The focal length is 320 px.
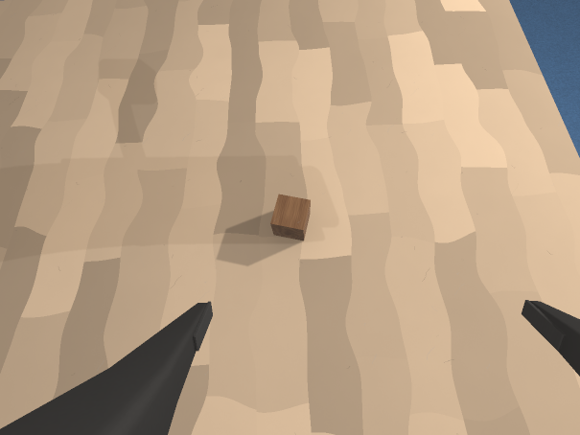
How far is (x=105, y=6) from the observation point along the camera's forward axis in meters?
0.331

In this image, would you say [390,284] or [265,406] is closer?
[265,406]

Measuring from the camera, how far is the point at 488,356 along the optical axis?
0.186 meters

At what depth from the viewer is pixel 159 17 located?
1.050 feet

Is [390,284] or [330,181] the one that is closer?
[390,284]

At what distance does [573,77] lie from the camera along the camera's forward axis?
1374mm

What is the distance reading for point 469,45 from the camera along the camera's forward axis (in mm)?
284

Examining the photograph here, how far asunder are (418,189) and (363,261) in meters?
0.070

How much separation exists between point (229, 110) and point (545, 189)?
0.823ft

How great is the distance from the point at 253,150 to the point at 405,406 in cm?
20.0

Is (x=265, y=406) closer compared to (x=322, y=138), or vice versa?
(x=265, y=406)

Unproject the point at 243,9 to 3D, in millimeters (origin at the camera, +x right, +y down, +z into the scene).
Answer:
(-47, -212, 319)

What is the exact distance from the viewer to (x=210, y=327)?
7.94 inches

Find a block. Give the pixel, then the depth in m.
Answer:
(290, 217), 0.204 m

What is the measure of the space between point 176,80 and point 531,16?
2.003 meters

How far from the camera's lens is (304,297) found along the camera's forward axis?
20.6 cm

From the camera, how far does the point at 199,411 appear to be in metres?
0.184

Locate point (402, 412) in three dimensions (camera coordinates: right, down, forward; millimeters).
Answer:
(63, 110, 178)
